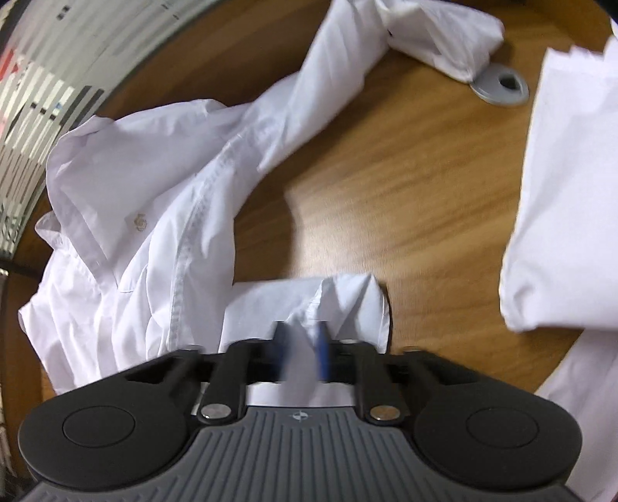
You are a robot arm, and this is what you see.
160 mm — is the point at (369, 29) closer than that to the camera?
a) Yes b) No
b

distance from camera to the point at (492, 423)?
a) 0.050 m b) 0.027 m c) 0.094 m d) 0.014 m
a

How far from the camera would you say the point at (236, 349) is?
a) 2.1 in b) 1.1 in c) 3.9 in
c

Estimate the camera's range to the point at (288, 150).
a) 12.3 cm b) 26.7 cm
b

